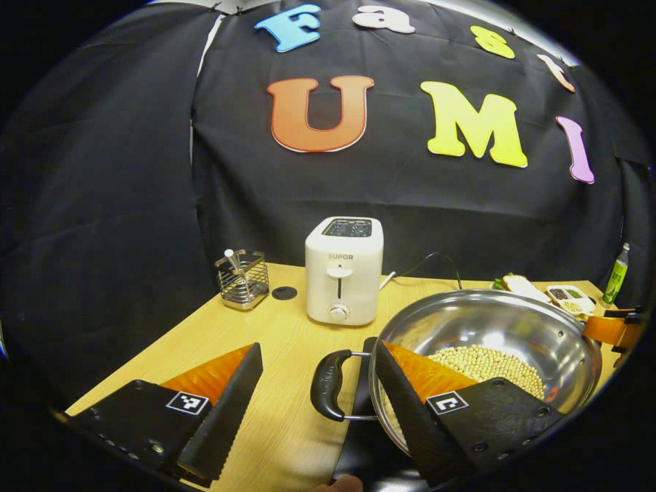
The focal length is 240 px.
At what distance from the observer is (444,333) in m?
0.261

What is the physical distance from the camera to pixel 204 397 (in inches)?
2.85

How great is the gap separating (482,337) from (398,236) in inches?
16.88

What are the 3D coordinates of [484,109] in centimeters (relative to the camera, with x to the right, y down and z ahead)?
(48.3, -47.5, 46.7)

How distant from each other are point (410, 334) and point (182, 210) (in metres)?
0.698

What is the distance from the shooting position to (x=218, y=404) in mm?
69

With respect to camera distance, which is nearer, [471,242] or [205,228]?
[471,242]

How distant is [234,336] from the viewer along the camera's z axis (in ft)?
1.085

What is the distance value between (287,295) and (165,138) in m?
0.637

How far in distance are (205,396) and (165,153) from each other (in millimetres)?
735

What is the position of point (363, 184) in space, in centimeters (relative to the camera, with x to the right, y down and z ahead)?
(10.1, -19.4, 62.1)

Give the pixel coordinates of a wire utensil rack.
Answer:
(242, 277)

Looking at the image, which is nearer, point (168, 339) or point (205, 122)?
point (168, 339)

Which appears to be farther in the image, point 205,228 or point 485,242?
point 205,228

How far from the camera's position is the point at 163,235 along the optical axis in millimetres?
559

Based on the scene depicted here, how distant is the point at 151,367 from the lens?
221 mm

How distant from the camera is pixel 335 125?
583 mm

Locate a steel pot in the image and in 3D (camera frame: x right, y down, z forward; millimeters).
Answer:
(501, 320), at (252, 121, 250)

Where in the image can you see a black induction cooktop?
[358, 448]

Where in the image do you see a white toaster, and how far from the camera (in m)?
[344,269], 0.341 m

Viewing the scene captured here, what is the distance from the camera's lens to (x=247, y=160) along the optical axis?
0.629 m
